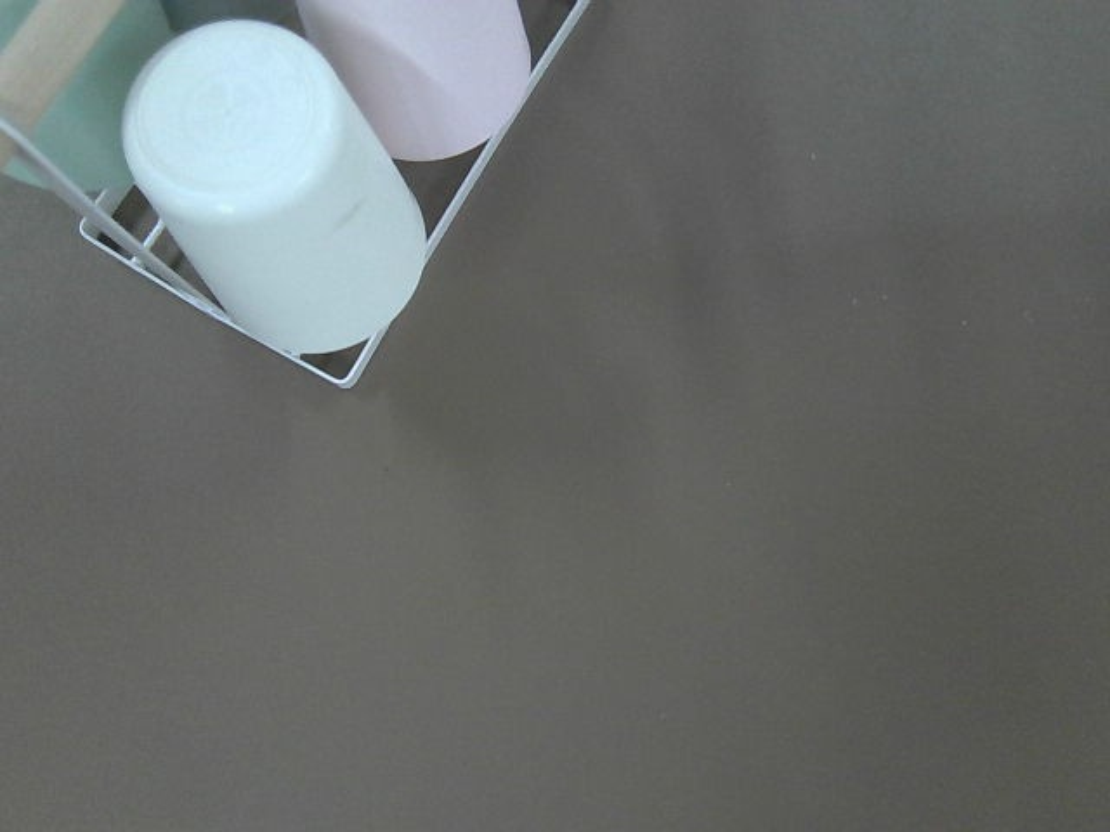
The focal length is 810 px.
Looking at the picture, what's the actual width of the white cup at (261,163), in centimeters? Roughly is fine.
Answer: Approximately 6 cm.
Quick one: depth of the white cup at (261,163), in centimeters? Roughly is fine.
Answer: 20 cm, roughly.
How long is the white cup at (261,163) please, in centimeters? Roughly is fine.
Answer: Maybe 10 cm.
